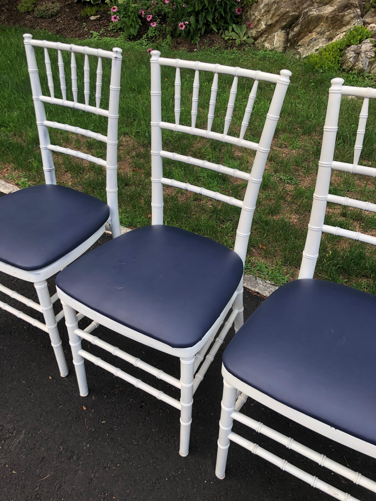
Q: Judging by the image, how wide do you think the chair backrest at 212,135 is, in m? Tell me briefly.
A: 0.33 metres wide.
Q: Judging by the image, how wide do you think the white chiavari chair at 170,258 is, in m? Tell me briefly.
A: 0.36 metres wide.
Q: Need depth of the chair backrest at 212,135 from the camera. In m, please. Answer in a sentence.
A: I'd say 1.32 metres.
